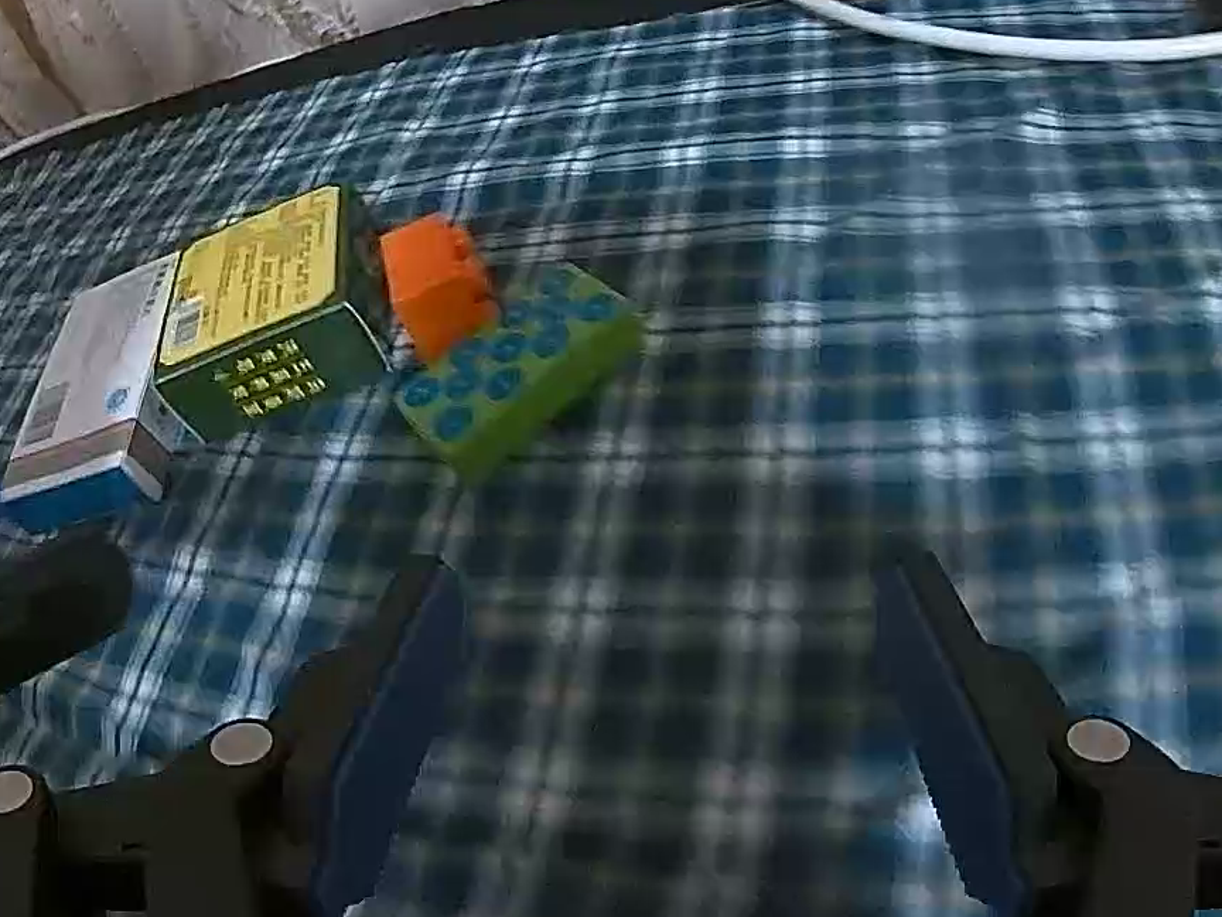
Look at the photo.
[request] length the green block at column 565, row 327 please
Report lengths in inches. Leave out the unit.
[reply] 2.4
